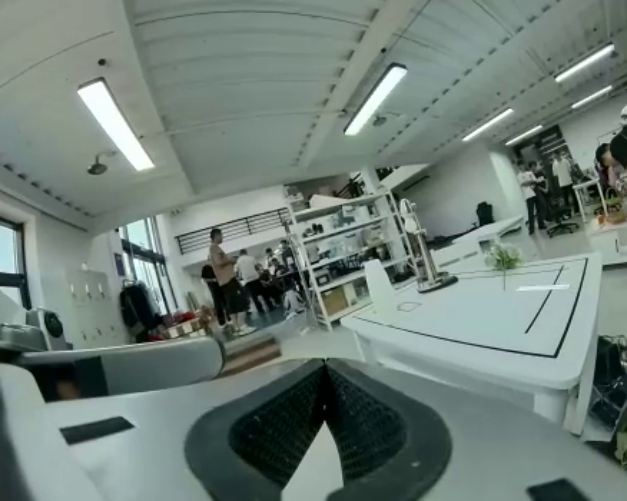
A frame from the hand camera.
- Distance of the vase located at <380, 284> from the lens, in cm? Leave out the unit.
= 63.9
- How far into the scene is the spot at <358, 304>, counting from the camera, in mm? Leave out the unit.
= 3322
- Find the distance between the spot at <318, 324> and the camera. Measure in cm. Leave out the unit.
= 351.6
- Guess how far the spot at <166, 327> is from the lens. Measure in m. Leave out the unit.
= 4.003
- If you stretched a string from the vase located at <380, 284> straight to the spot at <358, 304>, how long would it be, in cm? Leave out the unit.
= 283.2
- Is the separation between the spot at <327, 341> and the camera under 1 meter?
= Nope.
